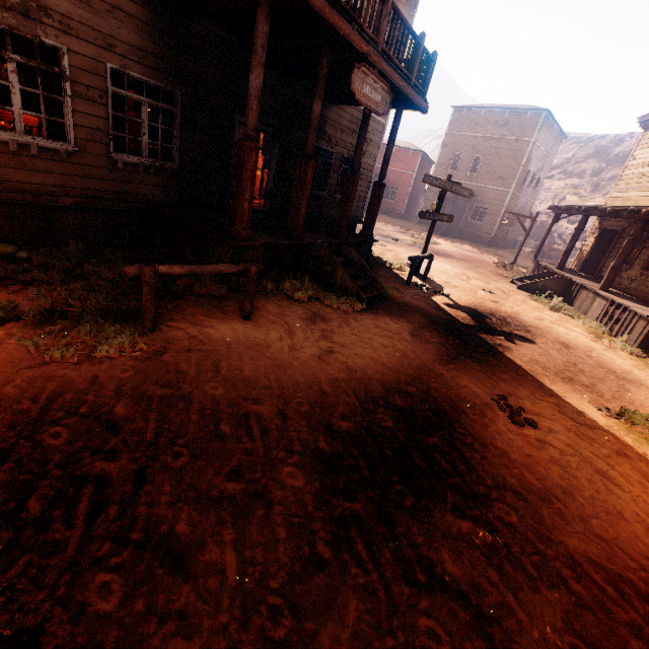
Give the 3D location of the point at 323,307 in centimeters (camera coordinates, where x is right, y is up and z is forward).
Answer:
(-1, 34, 667)

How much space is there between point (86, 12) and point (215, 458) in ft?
24.0

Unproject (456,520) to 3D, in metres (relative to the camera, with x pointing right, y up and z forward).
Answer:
(1.14, -1.68, 2.78)

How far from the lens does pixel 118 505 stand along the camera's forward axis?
2293 millimetres

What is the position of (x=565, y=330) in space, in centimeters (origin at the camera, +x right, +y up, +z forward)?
(695, -16, 937)

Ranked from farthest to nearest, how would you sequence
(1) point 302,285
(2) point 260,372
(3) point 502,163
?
1. (3) point 502,163
2. (1) point 302,285
3. (2) point 260,372

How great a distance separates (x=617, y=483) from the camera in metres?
3.72

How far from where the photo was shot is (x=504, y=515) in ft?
9.66

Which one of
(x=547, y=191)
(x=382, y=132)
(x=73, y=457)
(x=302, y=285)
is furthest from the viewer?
(x=547, y=191)

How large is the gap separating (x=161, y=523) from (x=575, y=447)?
477cm

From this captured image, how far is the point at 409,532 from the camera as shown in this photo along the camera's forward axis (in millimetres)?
2602

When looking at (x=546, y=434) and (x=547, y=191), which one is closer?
(x=546, y=434)

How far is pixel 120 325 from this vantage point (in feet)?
14.1

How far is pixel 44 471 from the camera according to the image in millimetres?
2402

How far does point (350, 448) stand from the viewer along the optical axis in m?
3.28

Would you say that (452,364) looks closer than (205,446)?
No

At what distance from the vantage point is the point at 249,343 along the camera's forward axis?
4738 millimetres

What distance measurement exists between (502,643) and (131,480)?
2770 mm

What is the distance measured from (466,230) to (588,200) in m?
29.7

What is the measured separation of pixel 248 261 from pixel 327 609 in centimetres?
563

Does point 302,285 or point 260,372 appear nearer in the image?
point 260,372

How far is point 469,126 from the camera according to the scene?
98.8 ft

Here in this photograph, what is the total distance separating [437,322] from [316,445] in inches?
204
